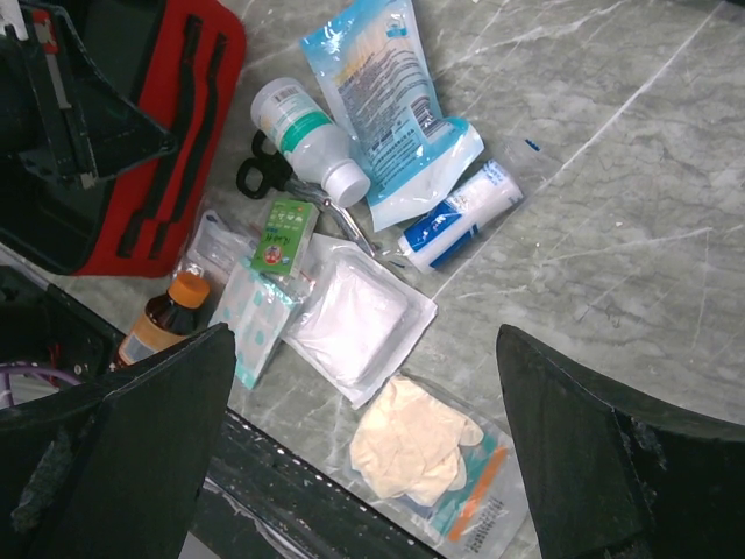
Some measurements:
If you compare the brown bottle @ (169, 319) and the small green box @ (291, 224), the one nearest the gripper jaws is the small green box.
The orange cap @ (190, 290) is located 10 inches from the end effector's fingertips.
